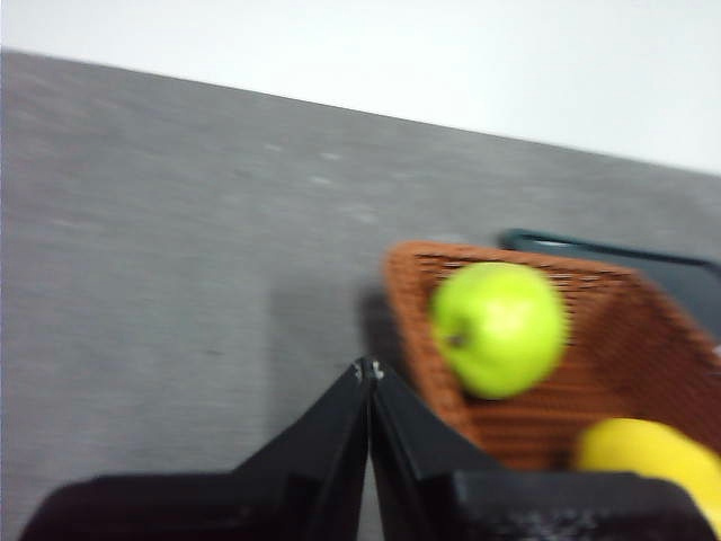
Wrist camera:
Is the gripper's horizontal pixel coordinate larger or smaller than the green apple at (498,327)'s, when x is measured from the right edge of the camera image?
larger
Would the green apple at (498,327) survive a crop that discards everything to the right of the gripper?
no
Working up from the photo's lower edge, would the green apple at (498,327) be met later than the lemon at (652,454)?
yes
